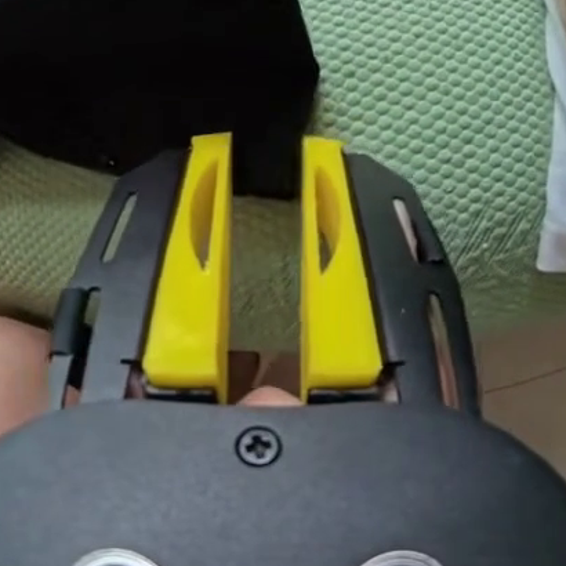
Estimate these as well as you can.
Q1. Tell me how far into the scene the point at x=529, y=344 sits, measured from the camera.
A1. Its depth is about 25 inches.

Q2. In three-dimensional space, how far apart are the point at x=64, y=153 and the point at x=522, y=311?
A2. 10 inches or so.

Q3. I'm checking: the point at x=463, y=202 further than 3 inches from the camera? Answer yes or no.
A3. Yes.

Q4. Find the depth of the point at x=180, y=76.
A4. The camera is 6 inches from the point at x=180, y=76.

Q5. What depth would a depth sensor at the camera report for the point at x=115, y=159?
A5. Depth: 7 inches.

